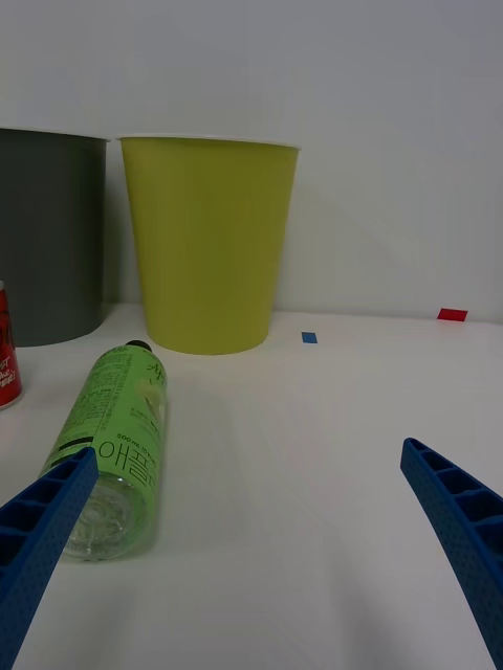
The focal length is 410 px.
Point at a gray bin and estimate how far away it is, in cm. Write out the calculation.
Position in the image: (48, 235)
Endpoints: (50, 133), (57, 343)
Size in pixels = √((57 - 50)² + (343 - 133)²) = 210 px
True size ≈ 22.8 cm
Distance from the camera = focal length · true size / size in pixels = 410 · 22.8 / 210 = 44.5 cm
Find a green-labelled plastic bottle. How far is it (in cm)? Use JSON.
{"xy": [114, 439], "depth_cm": 22.4}
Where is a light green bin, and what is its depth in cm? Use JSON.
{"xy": [209, 241], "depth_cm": 42.1}
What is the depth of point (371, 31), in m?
0.504
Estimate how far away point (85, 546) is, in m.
0.218
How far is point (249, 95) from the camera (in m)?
0.533
